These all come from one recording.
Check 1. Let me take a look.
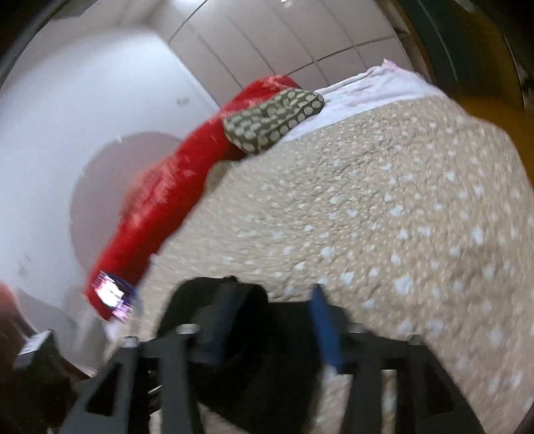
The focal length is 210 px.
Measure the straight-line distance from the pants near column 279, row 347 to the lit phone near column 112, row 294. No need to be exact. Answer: Measured in 3D, the distance from the pants near column 279, row 347 to the lit phone near column 112, row 294 is 571 millimeters.
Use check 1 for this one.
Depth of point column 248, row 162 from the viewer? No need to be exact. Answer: Point column 248, row 162 appears at a camera distance of 654 millimeters.
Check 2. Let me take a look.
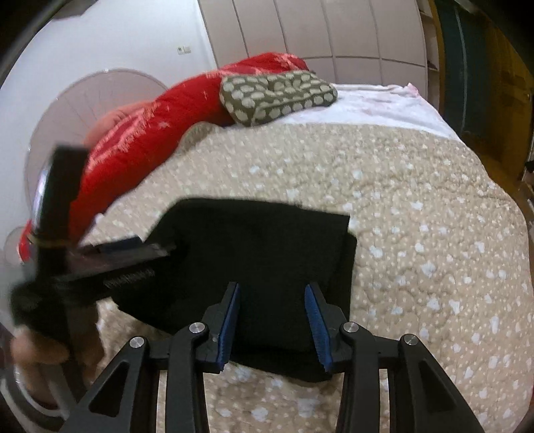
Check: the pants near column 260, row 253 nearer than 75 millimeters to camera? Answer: No.
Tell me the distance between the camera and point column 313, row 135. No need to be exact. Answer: Point column 313, row 135 is at a depth of 409 millimeters.
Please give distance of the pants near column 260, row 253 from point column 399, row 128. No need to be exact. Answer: Between the pants near column 260, row 253 and point column 399, row 128, the distance is 469 millimeters.
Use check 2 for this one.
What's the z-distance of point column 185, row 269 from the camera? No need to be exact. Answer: The depth of point column 185, row 269 is 176 millimeters.
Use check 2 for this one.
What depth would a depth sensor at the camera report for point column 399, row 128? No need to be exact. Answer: Measured from the camera, point column 399, row 128 is 374 millimeters away.
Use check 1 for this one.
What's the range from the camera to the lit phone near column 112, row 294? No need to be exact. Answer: The camera is separated from the lit phone near column 112, row 294 by 462 millimeters.
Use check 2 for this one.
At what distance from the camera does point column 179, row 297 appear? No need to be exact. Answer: Seen from the camera, point column 179, row 297 lies at a depth of 160 millimeters.
